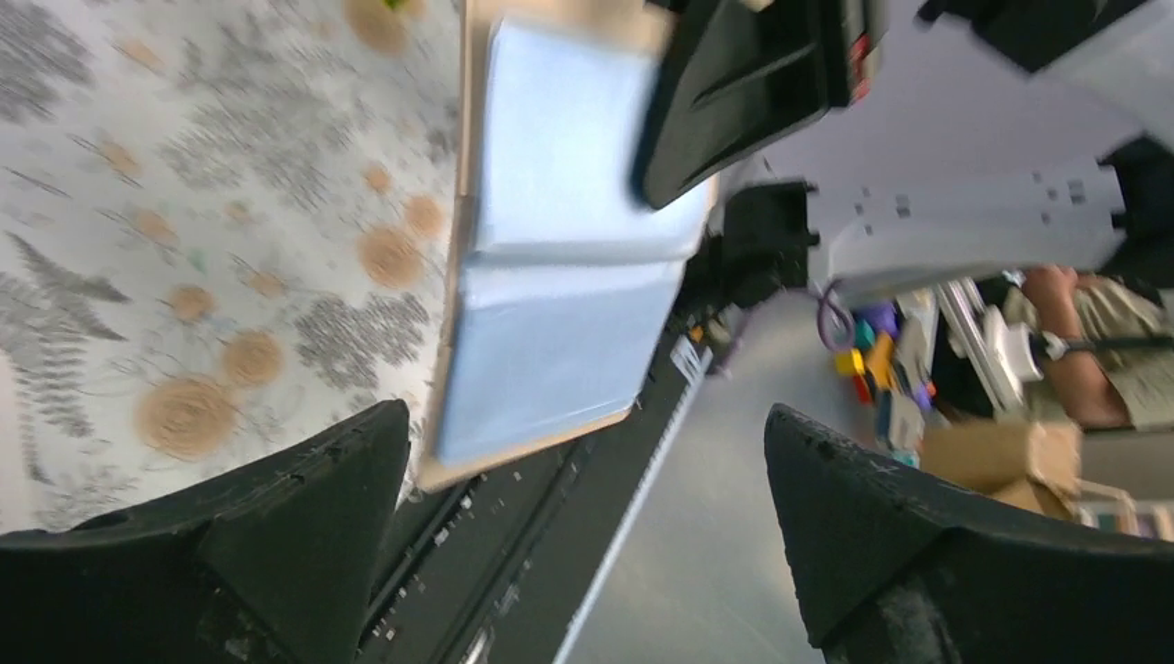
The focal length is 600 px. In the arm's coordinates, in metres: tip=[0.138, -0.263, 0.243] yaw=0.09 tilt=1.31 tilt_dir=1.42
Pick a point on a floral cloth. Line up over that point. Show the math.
Floral cloth: at (230, 127)
Going straight down, the gripper lands at: (461, 442)
Gap right in the picture ~ -0.063 m
Gap up in the picture ~ 0.189 m
Picture right, in the arm's axes = (cos(yaw), sin(yaw)) = (cos(0.09), sin(0.09)) = (0.996, 0.090)
Picture up, in the arm's axes = (-sin(yaw), cos(yaw)) = (-0.090, 0.996)
Move = gap right * picture right + gap up * picture up = -0.063 * (0.996, 0.090) + 0.189 * (-0.090, 0.996) = (-0.080, 0.183) m
Goal = tip + move = (0.138, -0.263) + (-0.080, 0.183) = (0.058, -0.080) m
Length of the move = sqrt((-0.080)**2 + 0.183**2) = 0.200 m
Lined up before the move (within 0.02 m)? 0.200 >= 0.02, so no
